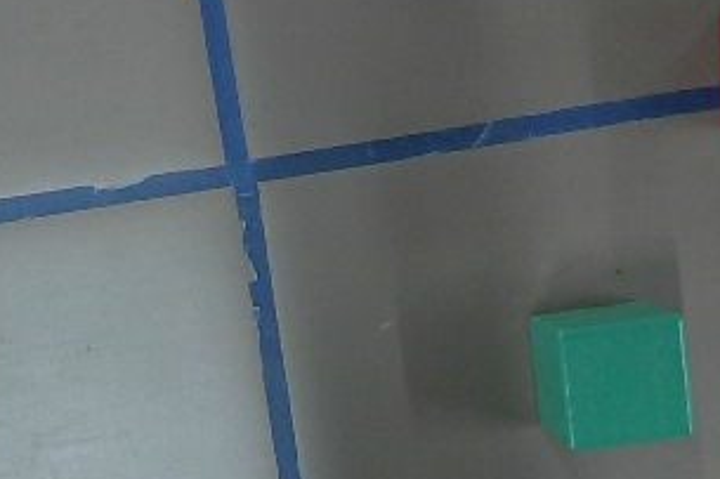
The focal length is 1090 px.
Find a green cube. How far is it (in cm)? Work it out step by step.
Position in the image: (607, 366)
Endpoints: (536, 385), (686, 367)
Size in pixels = sqrt((686 - 536)^2 + (385 - 367)^2) = 151 px
Real size: about 6.0 cm
Distance from the camera = focal length * real size / size in pixels = 1090 * 6.0 / 151 = 43.3 cm
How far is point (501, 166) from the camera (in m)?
0.46
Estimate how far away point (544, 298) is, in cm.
47.1
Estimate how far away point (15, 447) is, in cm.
48.4
